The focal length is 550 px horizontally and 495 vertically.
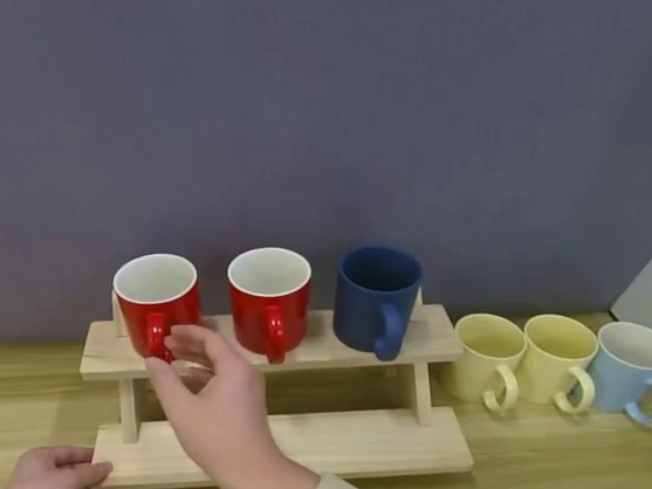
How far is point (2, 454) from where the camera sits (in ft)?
1.865

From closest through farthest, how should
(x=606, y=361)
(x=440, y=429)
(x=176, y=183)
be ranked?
(x=176, y=183) < (x=440, y=429) < (x=606, y=361)

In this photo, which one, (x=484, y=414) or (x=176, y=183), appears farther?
(x=484, y=414)

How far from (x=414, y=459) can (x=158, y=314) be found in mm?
304

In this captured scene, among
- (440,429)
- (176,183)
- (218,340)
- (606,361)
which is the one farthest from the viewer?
(606,361)

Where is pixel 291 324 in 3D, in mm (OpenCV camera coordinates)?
(-34, 90, 549)

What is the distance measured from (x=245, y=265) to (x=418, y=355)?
0.690 ft

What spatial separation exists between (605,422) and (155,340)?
55.0 cm

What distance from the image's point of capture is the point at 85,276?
0.603 meters

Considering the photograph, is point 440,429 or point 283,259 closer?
point 283,259

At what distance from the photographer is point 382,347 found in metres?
0.515

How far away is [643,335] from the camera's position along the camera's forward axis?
66.7 cm

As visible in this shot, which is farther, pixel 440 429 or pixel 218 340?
pixel 440 429

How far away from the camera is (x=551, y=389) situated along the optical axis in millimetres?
678

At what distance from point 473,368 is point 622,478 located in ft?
0.643

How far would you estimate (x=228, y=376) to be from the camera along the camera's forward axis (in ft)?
1.274

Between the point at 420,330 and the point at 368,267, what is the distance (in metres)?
0.117

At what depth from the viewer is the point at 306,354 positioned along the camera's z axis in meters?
0.547

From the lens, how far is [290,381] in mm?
688

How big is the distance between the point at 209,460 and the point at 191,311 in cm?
19.5

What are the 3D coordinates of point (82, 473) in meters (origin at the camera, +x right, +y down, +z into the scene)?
(-0.227, 0.239, 0.467)

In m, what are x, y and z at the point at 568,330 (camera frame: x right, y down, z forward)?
(0.281, 0.114, 0.668)

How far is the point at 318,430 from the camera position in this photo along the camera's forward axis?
572mm
